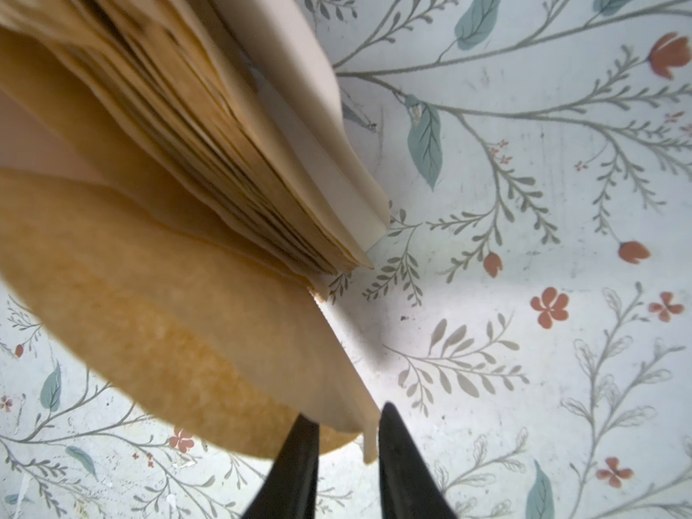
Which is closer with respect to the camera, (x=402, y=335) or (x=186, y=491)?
(x=402, y=335)

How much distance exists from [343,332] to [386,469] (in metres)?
0.078

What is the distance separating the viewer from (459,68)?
12.6 centimetres

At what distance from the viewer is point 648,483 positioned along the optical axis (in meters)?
0.134

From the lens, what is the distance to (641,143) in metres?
0.119

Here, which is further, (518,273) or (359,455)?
(359,455)

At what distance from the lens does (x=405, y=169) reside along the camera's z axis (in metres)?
0.135

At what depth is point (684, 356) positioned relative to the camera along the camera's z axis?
4.94 inches

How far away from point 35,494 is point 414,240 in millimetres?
290

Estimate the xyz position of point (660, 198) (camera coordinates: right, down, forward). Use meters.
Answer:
(0.132, -0.024, 0.120)

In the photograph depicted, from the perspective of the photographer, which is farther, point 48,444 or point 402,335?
point 48,444

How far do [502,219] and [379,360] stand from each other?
86 mm

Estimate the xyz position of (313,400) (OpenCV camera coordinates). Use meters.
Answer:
(-0.010, 0.040, 0.091)

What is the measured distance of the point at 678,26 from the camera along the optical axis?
0.112 meters

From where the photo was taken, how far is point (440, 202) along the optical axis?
135 millimetres

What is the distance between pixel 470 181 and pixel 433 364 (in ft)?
0.276

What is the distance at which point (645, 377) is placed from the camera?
0.423 feet

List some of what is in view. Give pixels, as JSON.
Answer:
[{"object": "outermost coffee filter", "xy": [174, 336]}]
